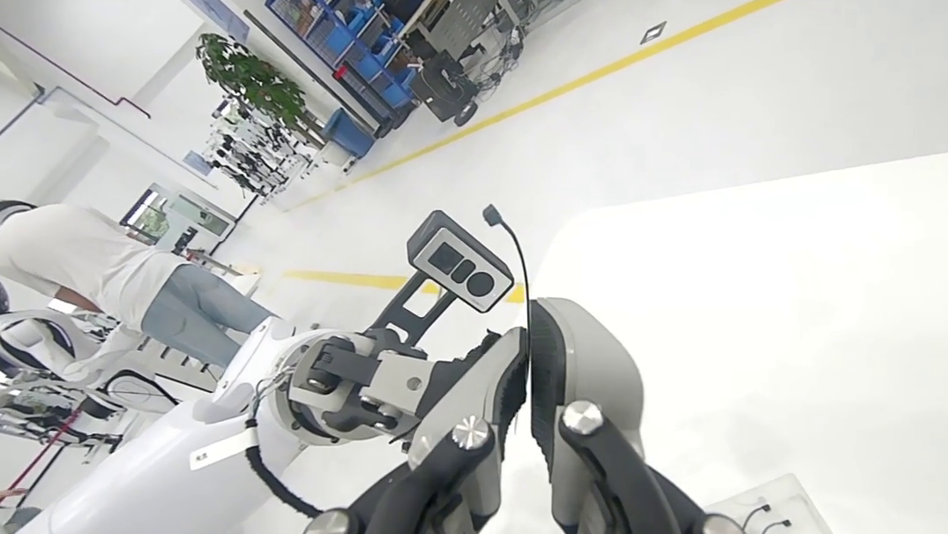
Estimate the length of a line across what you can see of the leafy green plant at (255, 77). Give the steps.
Real size ≈ 53.5 cm
Edges: (240, 100), (266, 61)
Size in pixels = √((266 - 240)² + (100 - 61)²) = 47 px
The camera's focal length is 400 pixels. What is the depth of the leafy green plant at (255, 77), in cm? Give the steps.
Depth = focal length · real size / size in pixels = 400 · 53.5 / 47 = 455.3 cm
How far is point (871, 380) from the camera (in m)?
0.280
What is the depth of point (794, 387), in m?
0.306
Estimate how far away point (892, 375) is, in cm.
27.5
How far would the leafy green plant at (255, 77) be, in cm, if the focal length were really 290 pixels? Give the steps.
Depth = focal length · real size / size in pixels = 290 · 53.5 / 47 = 330.1 cm
